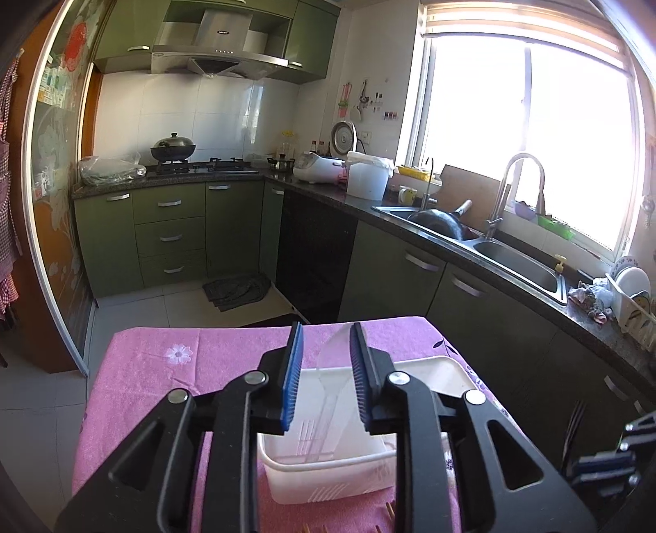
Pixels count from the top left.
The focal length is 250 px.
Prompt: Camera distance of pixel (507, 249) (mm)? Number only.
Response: 863

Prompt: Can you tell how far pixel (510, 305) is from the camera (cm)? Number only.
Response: 54.5

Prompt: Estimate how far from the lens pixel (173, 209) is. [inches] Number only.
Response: 50.7

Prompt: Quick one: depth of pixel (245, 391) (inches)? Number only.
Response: 2.8

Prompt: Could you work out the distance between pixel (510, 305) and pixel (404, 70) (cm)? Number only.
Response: 148.5

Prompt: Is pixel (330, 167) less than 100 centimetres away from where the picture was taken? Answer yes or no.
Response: No.

